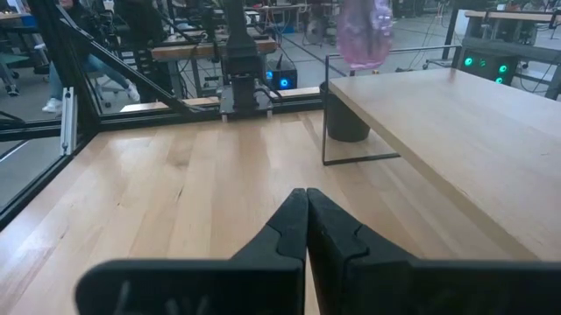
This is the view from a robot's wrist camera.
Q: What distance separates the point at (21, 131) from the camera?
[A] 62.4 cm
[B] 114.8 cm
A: [A]
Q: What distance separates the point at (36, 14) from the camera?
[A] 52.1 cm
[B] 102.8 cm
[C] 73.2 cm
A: [A]
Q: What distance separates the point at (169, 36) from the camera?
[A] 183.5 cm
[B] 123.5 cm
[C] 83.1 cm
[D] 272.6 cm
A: [A]
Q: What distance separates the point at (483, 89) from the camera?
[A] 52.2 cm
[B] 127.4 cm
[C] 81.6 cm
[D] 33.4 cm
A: [D]
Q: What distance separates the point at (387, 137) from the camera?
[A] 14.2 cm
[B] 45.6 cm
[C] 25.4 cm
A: [C]
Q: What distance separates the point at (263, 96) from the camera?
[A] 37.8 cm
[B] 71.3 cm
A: [B]
